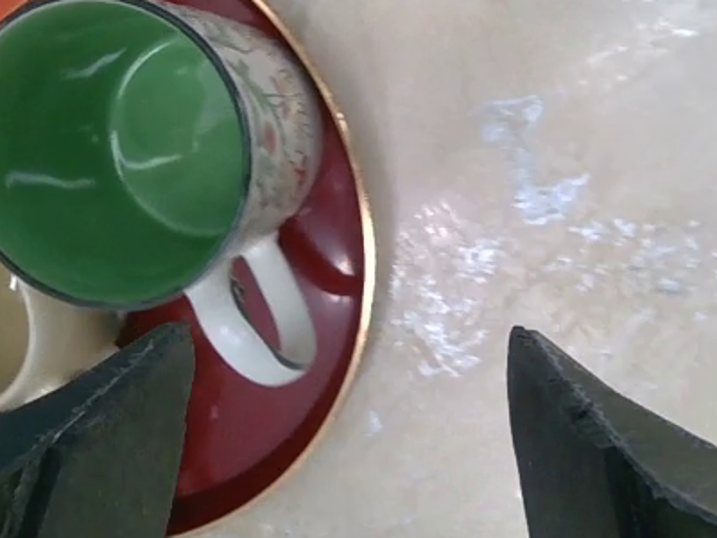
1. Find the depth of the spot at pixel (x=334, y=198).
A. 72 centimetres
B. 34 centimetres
B. 34 centimetres
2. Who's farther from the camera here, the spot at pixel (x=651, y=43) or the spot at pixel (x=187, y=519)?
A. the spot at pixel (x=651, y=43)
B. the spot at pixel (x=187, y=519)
B. the spot at pixel (x=187, y=519)
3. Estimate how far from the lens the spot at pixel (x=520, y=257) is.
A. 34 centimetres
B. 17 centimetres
A. 34 centimetres
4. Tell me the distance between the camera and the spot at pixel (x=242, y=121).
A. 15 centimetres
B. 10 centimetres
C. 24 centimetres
C. 24 centimetres
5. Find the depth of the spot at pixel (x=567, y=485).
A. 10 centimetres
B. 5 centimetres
A. 10 centimetres
